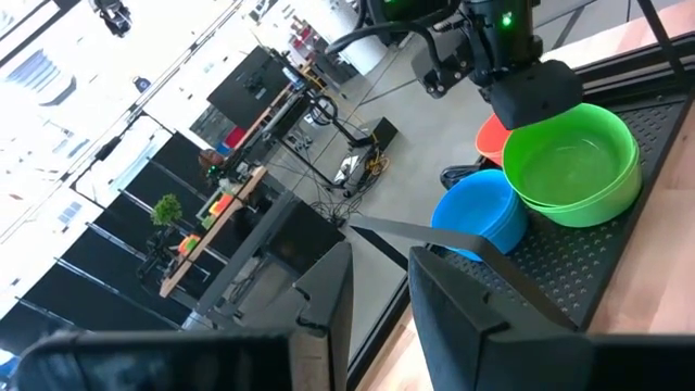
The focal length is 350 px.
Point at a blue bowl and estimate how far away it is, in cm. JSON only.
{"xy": [481, 210], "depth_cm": 49.4}
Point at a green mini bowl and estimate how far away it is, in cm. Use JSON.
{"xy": [570, 153], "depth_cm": 41.7}
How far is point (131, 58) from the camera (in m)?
3.732
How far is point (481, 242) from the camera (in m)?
0.260
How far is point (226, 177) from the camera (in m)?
3.261
